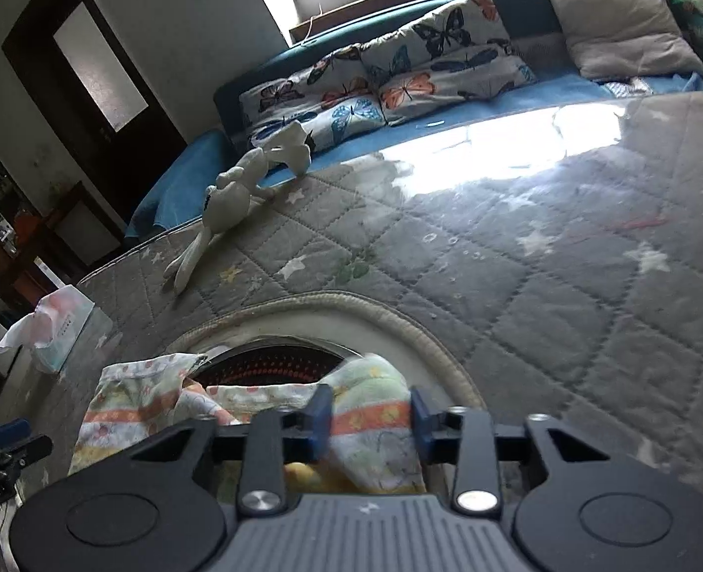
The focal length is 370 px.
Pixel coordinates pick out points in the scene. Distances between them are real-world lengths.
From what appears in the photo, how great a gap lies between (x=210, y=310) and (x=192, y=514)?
0.264 meters

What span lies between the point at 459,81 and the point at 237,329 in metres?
1.244

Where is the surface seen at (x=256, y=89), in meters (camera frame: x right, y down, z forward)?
(-0.419, -0.861, 1.409)

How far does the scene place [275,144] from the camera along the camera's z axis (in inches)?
14.96

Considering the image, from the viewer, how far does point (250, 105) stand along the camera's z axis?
4.679 feet

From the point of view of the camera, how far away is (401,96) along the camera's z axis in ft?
3.884

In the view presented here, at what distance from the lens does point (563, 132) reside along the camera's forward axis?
0.268 metres

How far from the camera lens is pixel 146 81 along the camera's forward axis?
4.697 ft

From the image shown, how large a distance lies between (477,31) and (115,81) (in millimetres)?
2021

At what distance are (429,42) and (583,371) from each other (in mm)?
1435

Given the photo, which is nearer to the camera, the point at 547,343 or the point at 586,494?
the point at 586,494

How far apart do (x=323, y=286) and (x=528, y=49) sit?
1492mm

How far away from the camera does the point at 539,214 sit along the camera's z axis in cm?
21.6

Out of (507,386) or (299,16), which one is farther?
(299,16)

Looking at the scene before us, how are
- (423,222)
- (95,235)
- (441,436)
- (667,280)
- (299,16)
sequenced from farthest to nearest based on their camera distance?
(95,235) > (299,16) > (423,222) > (667,280) > (441,436)

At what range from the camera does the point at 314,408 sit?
0.102 meters

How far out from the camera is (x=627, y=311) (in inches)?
5.80

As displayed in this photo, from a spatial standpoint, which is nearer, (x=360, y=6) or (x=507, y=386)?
(x=507, y=386)

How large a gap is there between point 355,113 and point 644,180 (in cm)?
116.9

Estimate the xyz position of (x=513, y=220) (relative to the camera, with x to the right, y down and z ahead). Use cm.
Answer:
(10.5, -4.4, 22.2)

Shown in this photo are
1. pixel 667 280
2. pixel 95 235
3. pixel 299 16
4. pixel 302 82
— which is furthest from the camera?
pixel 95 235

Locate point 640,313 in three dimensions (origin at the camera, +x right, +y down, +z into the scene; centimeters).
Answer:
(14.4, 1.1, 14.3)

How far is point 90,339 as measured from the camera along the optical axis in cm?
37.5
